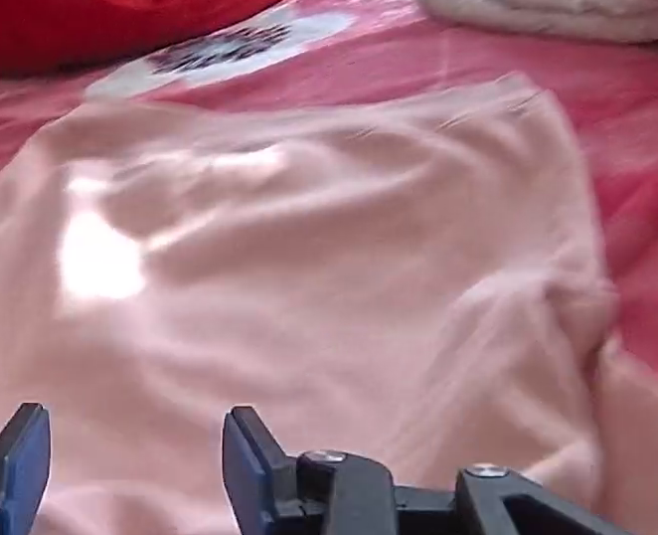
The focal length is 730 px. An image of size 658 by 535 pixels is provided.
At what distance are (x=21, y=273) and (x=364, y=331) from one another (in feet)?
0.567

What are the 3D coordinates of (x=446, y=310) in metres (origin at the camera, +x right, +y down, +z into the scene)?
(0.045, 0.016, 0.279)

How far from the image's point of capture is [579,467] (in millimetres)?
195

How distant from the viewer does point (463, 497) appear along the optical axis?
0.292 ft

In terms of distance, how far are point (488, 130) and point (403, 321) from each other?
127mm

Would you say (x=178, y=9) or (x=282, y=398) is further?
(x=178, y=9)

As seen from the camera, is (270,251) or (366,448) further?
(270,251)

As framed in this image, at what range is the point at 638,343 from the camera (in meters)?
0.257

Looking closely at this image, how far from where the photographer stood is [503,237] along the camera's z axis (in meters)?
0.308

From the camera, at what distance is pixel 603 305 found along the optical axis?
0.242 metres

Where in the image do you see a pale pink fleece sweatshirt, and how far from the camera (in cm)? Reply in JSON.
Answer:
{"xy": [294, 271], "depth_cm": 30.8}

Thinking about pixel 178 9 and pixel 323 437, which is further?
pixel 178 9

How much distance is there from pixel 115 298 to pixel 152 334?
1.38 inches

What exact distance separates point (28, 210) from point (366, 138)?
0.186 meters

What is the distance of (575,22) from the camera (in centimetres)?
49.2

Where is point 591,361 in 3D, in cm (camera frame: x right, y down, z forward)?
(8.8, 3.0, 23.3)

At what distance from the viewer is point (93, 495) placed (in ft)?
0.729

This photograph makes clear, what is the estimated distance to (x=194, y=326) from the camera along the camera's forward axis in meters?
0.289
